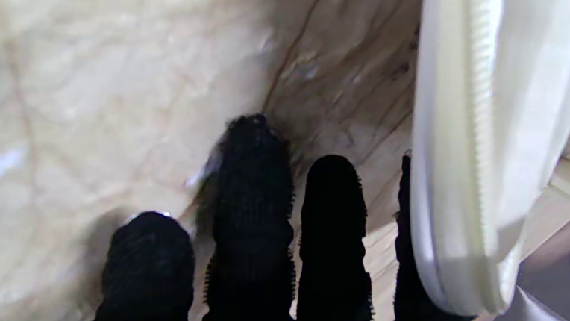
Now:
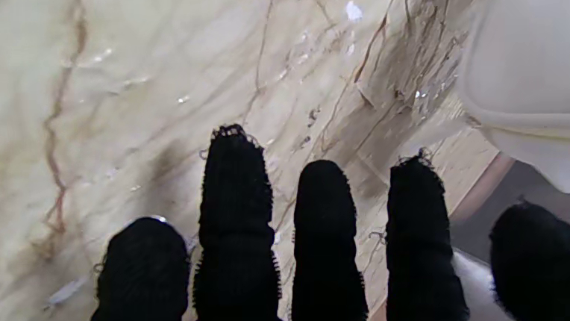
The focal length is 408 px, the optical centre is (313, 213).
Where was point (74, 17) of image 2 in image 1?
out of view
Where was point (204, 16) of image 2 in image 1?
out of view
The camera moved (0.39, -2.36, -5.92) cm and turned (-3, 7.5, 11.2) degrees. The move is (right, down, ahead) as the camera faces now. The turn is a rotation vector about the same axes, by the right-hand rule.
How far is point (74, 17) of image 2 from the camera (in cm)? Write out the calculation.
Match in image 1: out of view, so can't triangulate
Estimated depth: about 9.2 cm
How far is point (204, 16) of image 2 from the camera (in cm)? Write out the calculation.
Match in image 1: out of view, so can't triangulate
Estimated depth: about 11.7 cm
